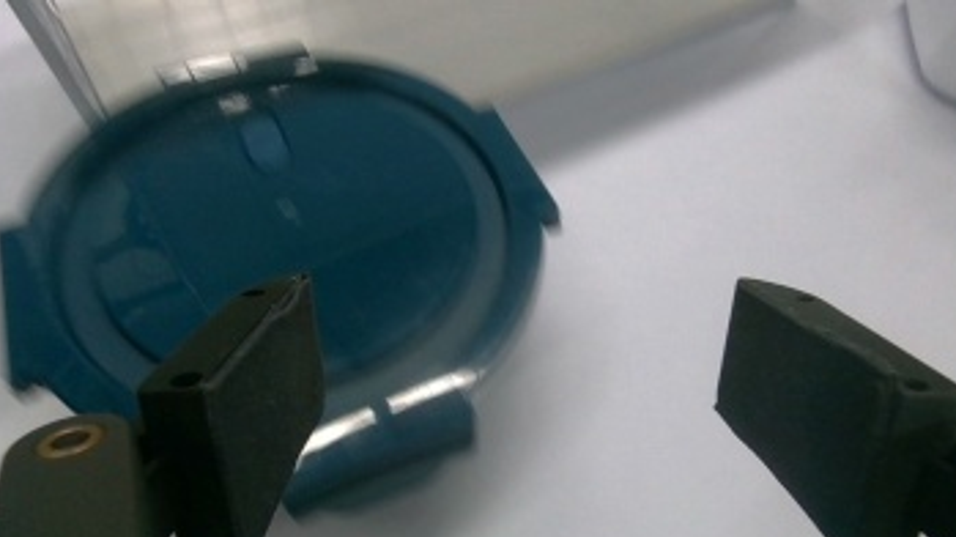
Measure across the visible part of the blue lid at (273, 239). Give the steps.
Real size: about 14.9 cm
Endpoints: (1, 236), (540, 243)
Apparent size = sqrt((540 - 1)^2 + (243 - 236)^2) = 539 px
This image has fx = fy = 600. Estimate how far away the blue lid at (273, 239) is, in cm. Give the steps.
Distance from the camera = focal length * real size / apparent size = 600 * 14.9 / 539 = 16.6 cm
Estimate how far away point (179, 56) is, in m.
0.279
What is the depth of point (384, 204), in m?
0.179
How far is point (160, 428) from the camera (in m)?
0.071
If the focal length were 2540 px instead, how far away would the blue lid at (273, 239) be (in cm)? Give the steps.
Distance from the camera = focal length * real size / apparent size = 2540 * 14.9 / 539 = 70.2 cm
